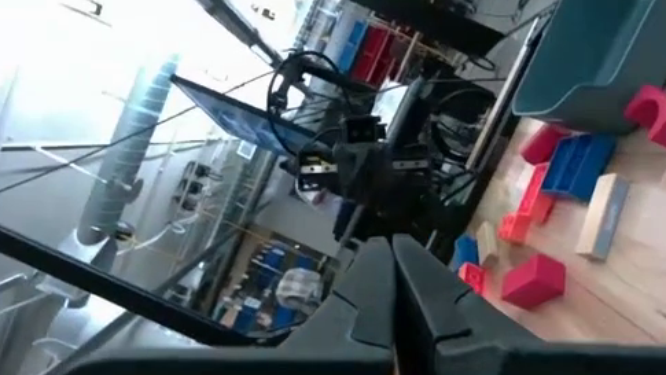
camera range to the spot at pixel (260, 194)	398 cm
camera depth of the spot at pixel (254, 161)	397 cm
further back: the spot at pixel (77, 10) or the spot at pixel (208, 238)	the spot at pixel (208, 238)
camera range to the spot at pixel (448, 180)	83 cm
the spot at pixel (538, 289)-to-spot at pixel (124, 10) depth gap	260 cm
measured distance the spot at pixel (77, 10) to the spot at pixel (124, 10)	42 cm
